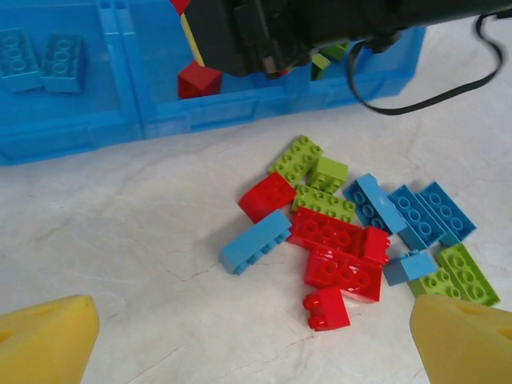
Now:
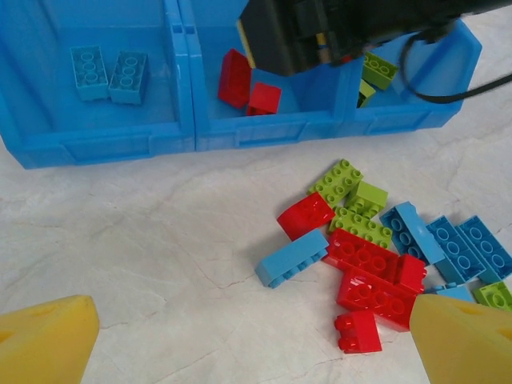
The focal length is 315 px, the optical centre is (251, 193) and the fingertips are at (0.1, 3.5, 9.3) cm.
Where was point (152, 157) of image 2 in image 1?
[98, 149]
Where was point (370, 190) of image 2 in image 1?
[330, 165]
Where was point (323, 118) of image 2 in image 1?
[277, 94]
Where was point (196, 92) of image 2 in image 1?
[135, 74]
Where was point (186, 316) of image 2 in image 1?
[149, 314]
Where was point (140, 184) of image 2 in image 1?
[87, 179]
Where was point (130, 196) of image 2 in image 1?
[77, 193]
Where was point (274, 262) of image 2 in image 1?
[237, 248]
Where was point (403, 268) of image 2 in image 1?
[367, 241]
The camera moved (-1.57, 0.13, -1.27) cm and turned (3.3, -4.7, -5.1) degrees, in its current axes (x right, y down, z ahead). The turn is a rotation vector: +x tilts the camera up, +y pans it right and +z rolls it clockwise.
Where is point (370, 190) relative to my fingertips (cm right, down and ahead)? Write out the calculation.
In image 1: (330, 165)
Lens distortion: small
With the camera's turn undone = (330, 165) rotated by (-3.3, 4.7, 5.1) degrees = (359, 191)
Parallax in x = 359 - 370 = -11 px
Pixels from centre = 359 - 251 = 108 px
Depth = (focal length * move right - pixels from centre * move ahead) / parallax = (315 * (-1.57) - 108 * (-1.27)) / (-11) = (-494.55 - (-137.16)) / (-11) = -357.39 / (-11) = 32.5 cm
Right of the camera: about 12.4 cm
Down from the camera: about -0.2 cm
Offset = (right, down, depth) - fingertips = (12.4, -0.2, 32.5) - (0.1, 3.5, 9.3) = (12.3, -3.7, 23.2) cm
Would the fingertips close on that exact spot? no
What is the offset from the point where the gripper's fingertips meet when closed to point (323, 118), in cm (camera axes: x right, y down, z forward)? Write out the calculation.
In image 1: (277, 94)
Lens distortion: small
With the camera's turn undone = (277, 94) rotated by (-3.3, 4.7, 5.1) degrees = (310, 116)
Parallax in x = 310 - 323 = -13 px
Pixels from centre = 310 - 251 = 59 px
Depth = (focal length * move right - pixels from centre * move ahead) / parallax = (315 * (-1.57) - 59 * (-1.27)) / (-13) = (-494.55 - (-74.93)) / (-13) = -419.62 / (-13) = 32.3 cm
Right of the camera = (x - centre x) * depth / focal length = (323 - 251) * 32.3 / 315 = 7.4 cm
Down from the camera = (y - centre y) * depth / focal length = (118 - 193) * 32.3 / 315 = -7.7 cm
Offset = (right, down, depth) - fingertips = (7.4, -7.7, 32.3) - (0.1, 3.5, 9.3) = (7.3, -11.2, 23.0) cm
Would the fingertips close on that exact spot? no
